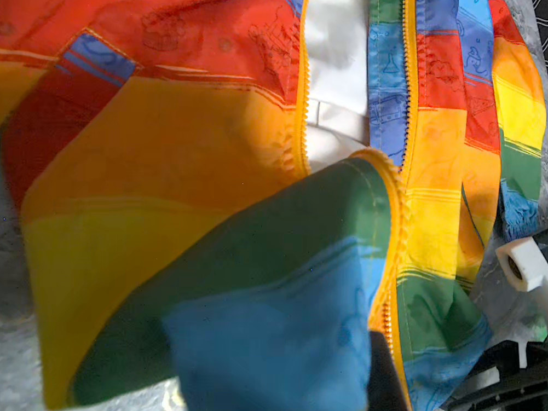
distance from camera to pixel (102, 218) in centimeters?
14.7 cm.

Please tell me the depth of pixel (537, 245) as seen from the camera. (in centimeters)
23.9 cm.

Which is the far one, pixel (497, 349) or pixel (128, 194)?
Pixel (497, 349).

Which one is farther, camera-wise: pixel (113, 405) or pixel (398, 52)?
Pixel (398, 52).

